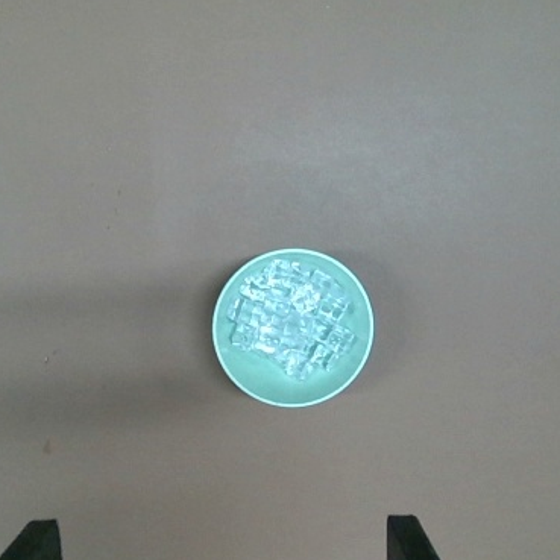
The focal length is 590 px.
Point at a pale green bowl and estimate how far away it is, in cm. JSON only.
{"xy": [257, 375], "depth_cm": 51.4}
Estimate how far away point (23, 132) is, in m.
0.513
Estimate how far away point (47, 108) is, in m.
0.510
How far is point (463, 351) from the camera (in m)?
0.550
